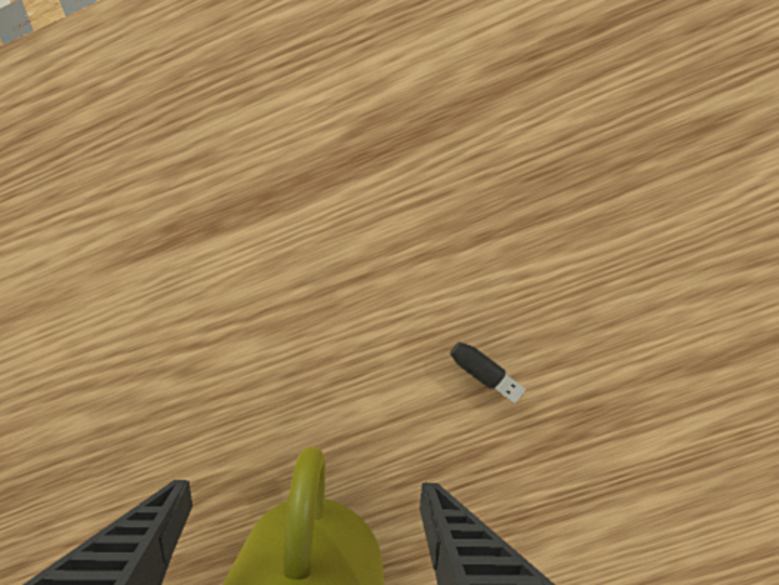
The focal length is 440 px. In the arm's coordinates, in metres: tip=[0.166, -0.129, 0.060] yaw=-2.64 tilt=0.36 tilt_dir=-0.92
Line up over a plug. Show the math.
Plug: at (486, 370)
Going straight down, the gripper lands at: (306, 492)
Error right in the image ≈ 0.074 m
Error up in the image ≈ 0.037 m
Image right, in the arm's axes = (cos(yaw), sin(yaw)) = (cos(-2.64), sin(-2.64)) = (-0.877, -0.481)
Image up, in the arm's axes = (-sin(yaw), cos(yaw)) = (0.481, -0.877)
Move = error right · image right + error up · image up = 0.074 · (-0.877, -0.481) + 0.037 · (0.481, -0.877) = (-0.047, -0.068) m
Goal = tip + move = (0.166, -0.129) + (-0.047, -0.068) = (0.119, -0.197) m
Length of the move = √((-0.047)² + (-0.068)²) = 0.083 m
Lined up already (within 0.02 m)? 0.083 ≥ 0.02, so no
